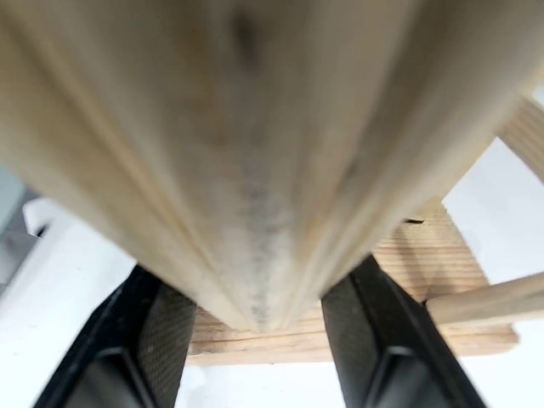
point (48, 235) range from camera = 0.201 meters
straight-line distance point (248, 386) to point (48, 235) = 0.188 meters
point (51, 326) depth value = 0.161 meters
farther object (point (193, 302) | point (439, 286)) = point (439, 286)
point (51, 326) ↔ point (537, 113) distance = 0.299 meters
